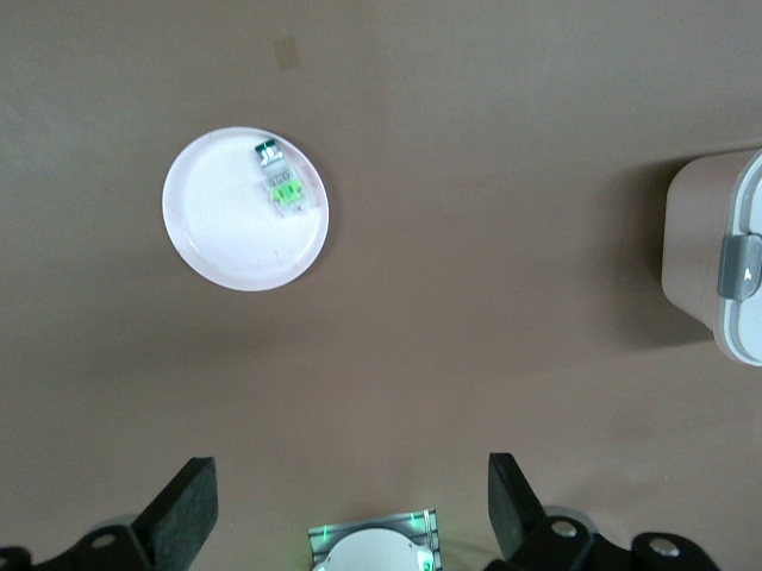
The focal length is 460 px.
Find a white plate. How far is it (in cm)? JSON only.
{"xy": [226, 226], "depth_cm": 54.2}
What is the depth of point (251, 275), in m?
0.56
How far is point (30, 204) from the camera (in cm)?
51.8
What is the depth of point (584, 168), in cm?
56.1
